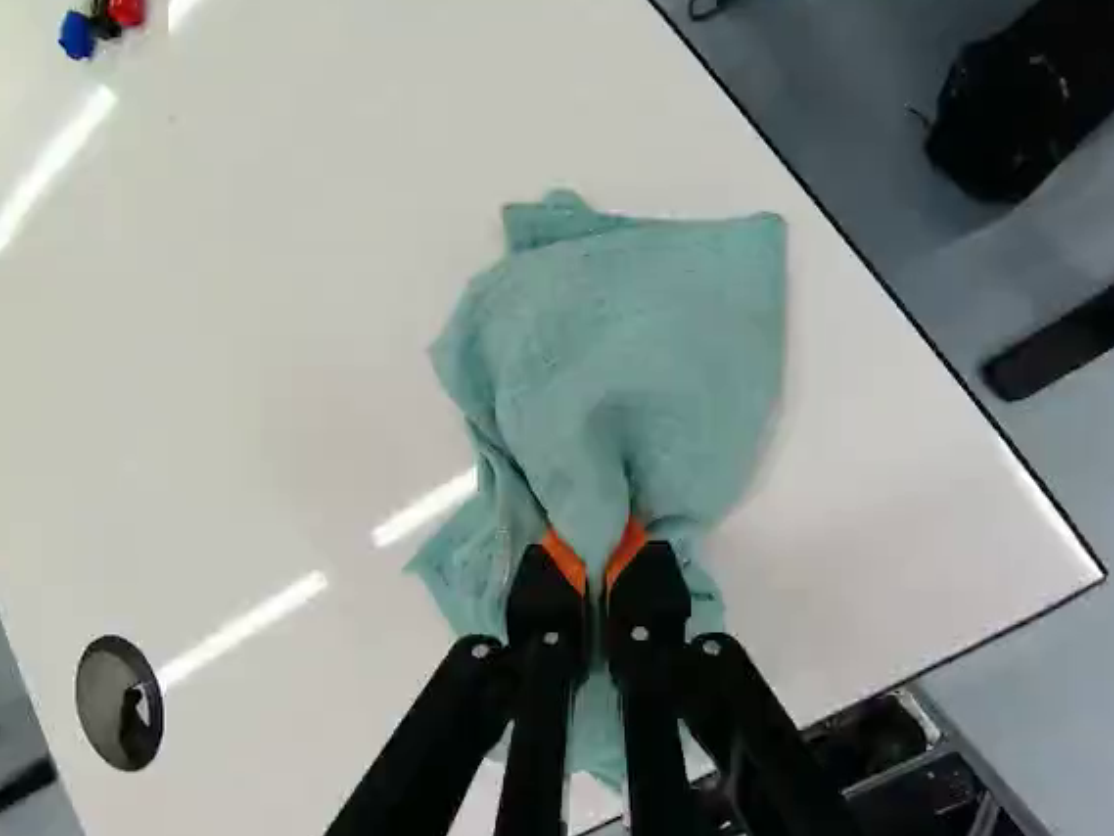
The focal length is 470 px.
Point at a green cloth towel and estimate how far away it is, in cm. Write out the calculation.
Pixel: (609, 359)
Endpoints: (461, 407), (763, 438)
Size in the image = sqrt((763 - 461)^2 + (438 - 407)^2) = 304 px
True size: about 12.4 cm
Depth = focal length * true size / size in the image = 470 * 12.4 / 304 = 19.2 cm
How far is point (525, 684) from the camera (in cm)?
11.4
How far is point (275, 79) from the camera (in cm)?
27.4
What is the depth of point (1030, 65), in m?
0.637
